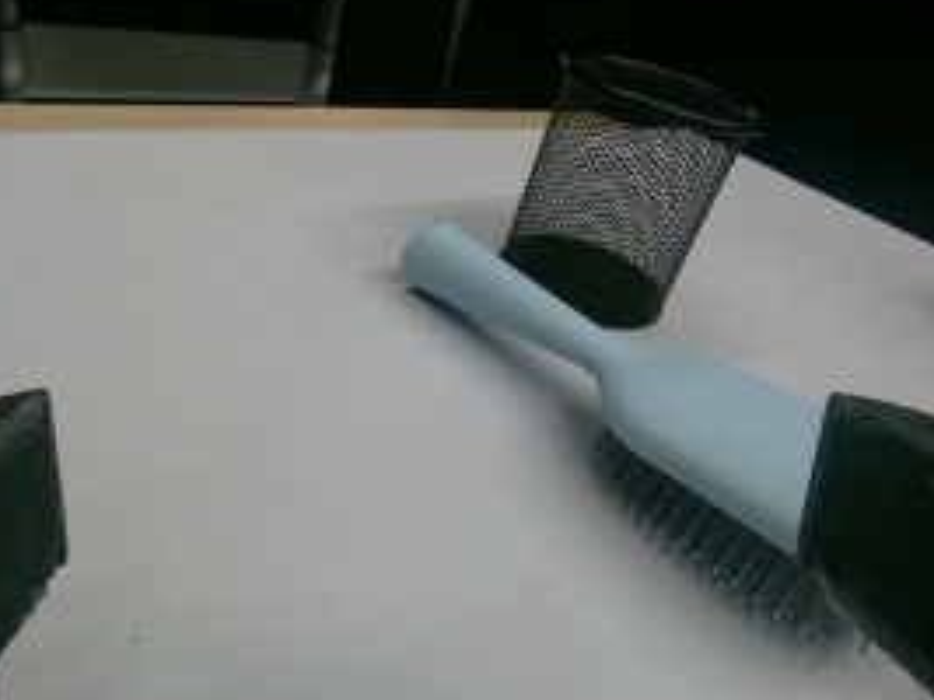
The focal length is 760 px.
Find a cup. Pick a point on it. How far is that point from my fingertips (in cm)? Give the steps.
Where the fingertips would meet: pixel (428, 417), depth: about 11.4 cm
Cup: pixel (648, 131), depth: about 29.7 cm
Forward = object depth - fingertip depth = 29.7 - 11.4 = 18.3 cm
Right of the fingertips: about 10.2 cm
Down from the fingertips: about -10.0 cm
Straight-line distance = sqrt(forward^2 + right^2 + down^2) = sqrt(18.3^2 + 10.2^2 + (-10.0)^2) = 23.2 cm
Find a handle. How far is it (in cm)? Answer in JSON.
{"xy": [453, 271], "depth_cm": 30.9}
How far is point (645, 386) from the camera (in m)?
0.244
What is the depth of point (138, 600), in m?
0.180
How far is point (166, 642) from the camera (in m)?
0.173
